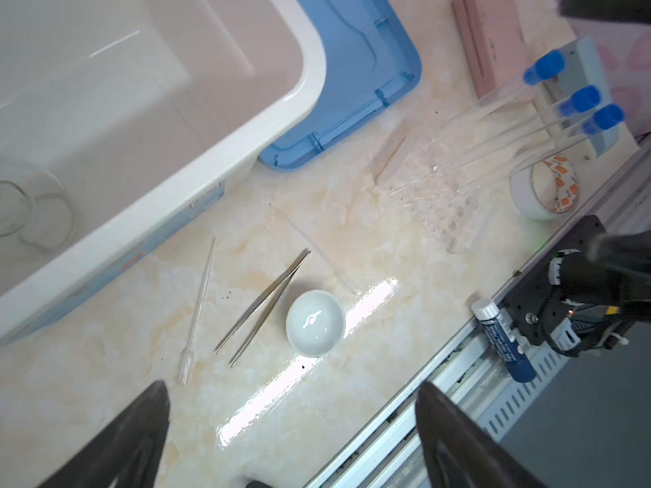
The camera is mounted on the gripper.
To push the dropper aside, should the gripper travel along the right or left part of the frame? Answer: Left
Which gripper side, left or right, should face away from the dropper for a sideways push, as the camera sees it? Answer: Right
